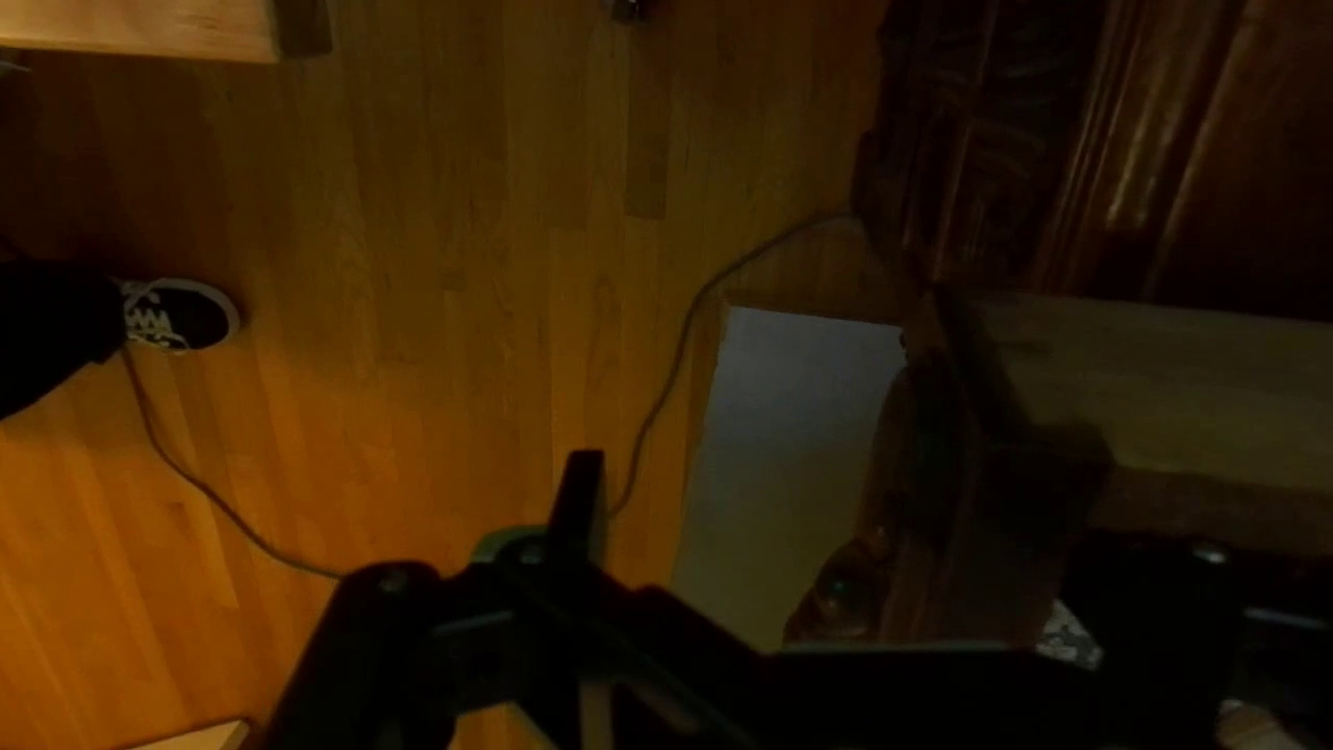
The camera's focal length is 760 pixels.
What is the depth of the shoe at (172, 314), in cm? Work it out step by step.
Physical size ≈ 18.0 cm
Edges: (124, 318), (236, 310)
Apparent size = √((236 - 124)² + (318 - 310)²) = 112 px
Distance from the camera = focal length × physical size / apparent size = 760 × 18.0 / 112 = 122.1 cm
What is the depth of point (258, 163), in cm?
111.8
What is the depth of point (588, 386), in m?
1.22
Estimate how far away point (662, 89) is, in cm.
98.1
